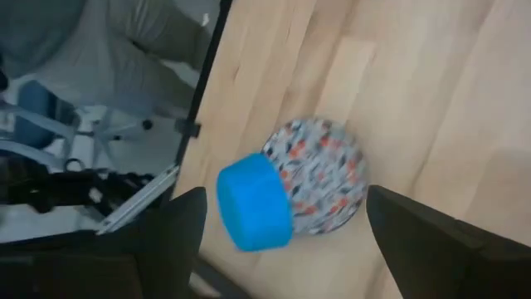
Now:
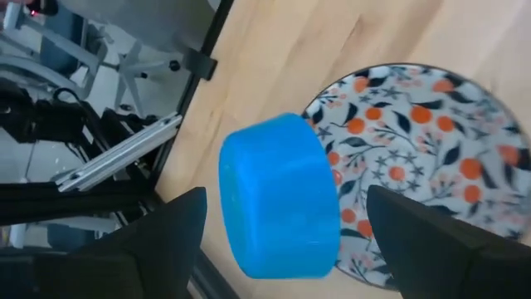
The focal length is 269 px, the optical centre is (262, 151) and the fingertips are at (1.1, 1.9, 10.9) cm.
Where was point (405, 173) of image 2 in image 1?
[324, 174]
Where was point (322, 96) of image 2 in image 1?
[270, 140]
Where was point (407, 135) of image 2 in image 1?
[321, 154]
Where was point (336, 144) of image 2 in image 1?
[284, 165]
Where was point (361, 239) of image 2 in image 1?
[307, 216]
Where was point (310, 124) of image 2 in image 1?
[267, 156]
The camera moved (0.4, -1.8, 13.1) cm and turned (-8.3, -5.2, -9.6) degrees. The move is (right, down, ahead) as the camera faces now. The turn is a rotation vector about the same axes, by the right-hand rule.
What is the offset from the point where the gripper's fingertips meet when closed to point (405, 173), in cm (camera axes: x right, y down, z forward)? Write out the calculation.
Same point in image 1: (324, 174)
Lens distortion: small
Without the rotation = (324, 174) rotated by (8.3, 5.2, 9.6) degrees = (348, 148)
Parallax in x = 348 - 405 = -57 px
Pixels from centre = 348 - 262 = 86 px
Depth = (focal length × move right - pixels from centre × move ahead) / parallax = (269 × 0.4 - 86 × 13.1) / (-57) = (107.6 - 1126.6) / (-57) = -1019 / (-57) = 17.9 cm
Right of the camera = (x - centre x) × depth / focal length = (405 - 262) × 17.9 / 269 = 9.5 cm
Down from the camera = (y - centre y) × depth / focal length = (173 - 151) × 17.9 / 269 = 1.5 cm
From the fingertips = (right, down, depth) - fingertips = (9.5, 1.5, 17.9) - (1.1, 1.9, 10.9) = (8.4, -0.4, 7.0) cm
Would closing now pinch that exact spot? no
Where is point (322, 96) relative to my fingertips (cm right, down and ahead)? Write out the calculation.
Same point in image 1: (270, 140)
Lens distortion: small
Without the rotation = (270, 140) rotated by (8.3, 5.2, 9.6) degrees = (300, 104)
Parallax in x = 300 - 322 = -22 px
Pixels from centre = 300 - 262 = 38 px
Depth = (focal length × move right - pixels from centre × move ahead) / parallax = (269 × 0.4 - 38 × 13.1) / (-22) = (107.6 - 497.8) / (-22) = -390.2 / (-22) = 17.7 cm
Right of the camera = (x - centre x) × depth / focal length = (322 - 262) × 17.7 / 269 = 3.9 cm
Down from the camera = (y - centre y) × depth / focal length = (96 - 151) × 17.7 / 269 = -3.6 cm
From the fingertips = (right, down, depth) - fingertips = (3.9, -3.6, 17.7) - (1.1, 1.9, 10.9) = (2.8, -5.5, 6.8) cm
Would closing now pinch that exact spot? no
